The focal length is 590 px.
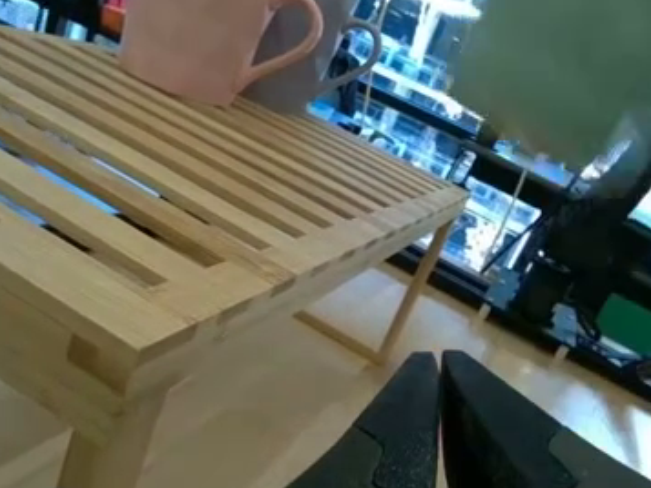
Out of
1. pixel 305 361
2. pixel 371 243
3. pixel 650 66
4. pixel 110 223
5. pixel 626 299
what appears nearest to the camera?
pixel 110 223

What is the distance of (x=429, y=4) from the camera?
3.157 metres

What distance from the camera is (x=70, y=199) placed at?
0.167 metres

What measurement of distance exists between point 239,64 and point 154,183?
18.0cm

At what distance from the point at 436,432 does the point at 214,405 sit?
1.101 feet

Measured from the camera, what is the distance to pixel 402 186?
1.221ft

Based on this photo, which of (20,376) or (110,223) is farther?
(110,223)

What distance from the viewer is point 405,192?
1.199ft

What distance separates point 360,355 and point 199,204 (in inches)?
13.62

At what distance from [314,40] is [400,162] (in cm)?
12.3

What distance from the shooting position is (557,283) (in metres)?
0.718

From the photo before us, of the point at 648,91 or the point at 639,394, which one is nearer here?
the point at 648,91

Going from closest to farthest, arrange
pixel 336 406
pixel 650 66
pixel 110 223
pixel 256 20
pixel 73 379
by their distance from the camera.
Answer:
pixel 73 379, pixel 110 223, pixel 650 66, pixel 256 20, pixel 336 406

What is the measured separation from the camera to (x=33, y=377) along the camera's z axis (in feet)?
0.425

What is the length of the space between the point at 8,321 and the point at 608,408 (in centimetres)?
65.4

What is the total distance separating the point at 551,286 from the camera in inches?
28.47

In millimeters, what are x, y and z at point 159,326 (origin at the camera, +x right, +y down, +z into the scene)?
(-35, 18, 128)

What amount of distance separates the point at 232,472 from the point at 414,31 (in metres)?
3.180

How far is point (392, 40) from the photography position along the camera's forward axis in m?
3.241

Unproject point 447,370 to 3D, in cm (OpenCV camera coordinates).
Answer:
(2.0, 2.0, 9.3)

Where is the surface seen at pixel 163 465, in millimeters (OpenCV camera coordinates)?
(-87, 120, 323)

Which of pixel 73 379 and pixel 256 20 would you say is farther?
pixel 256 20

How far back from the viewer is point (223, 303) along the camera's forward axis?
0.485ft
